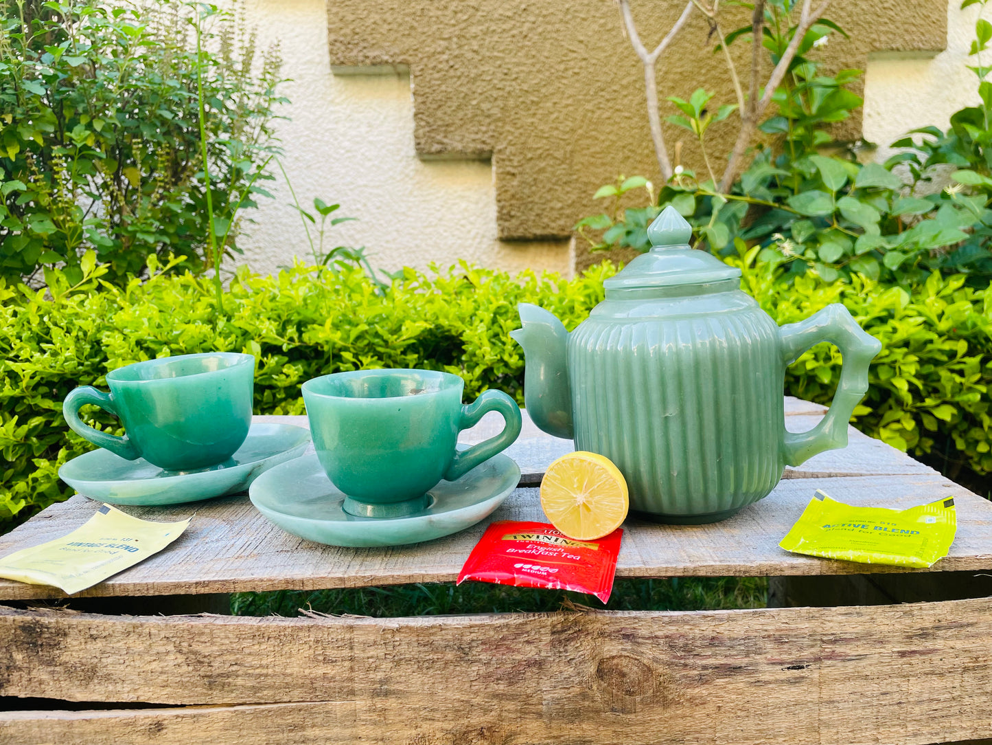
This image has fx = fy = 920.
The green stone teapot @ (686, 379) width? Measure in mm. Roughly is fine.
Roughly 171 millimeters
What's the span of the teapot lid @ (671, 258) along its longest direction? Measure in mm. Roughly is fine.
Roughly 69 millimeters
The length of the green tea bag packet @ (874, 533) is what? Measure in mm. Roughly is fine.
Roughly 79 millimeters
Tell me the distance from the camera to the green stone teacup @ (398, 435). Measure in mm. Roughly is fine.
Roughly 441 millimeters
